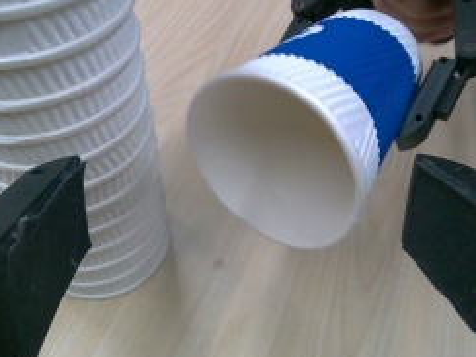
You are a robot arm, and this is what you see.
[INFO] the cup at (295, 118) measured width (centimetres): 6.3
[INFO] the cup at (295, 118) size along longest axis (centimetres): 9.3
